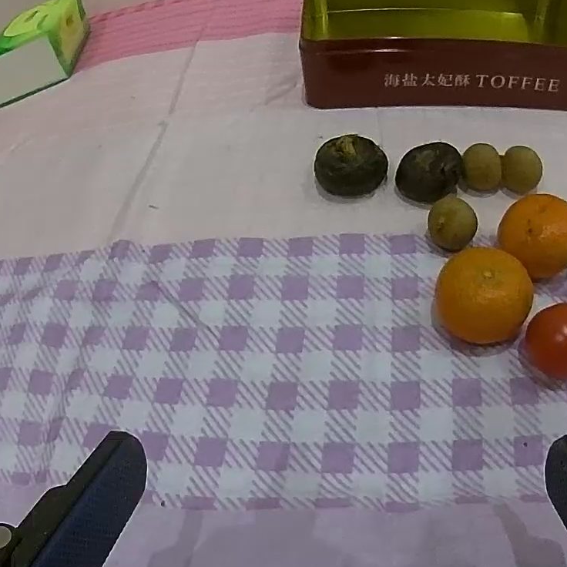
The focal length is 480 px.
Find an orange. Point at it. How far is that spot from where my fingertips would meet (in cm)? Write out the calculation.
Where the fingertips would meet: at (344, 419), depth ~ 13.1 cm
Orange: at (485, 294), depth ~ 18.6 cm
Forward = object depth - fingertip depth = 18.6 - 13.1 = 5.5 cm
Right of the fingertips ~ 5.7 cm
Down from the fingertips ~ -3.5 cm
Straight-line distance = sqrt(forward**2 + right**2 + down**2) = sqrt(5.5**2 + 5.7**2 + (-3.5)**2) = 8.7 cm
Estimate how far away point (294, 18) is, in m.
0.41
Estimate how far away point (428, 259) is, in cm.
23.1
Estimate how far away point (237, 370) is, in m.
0.20
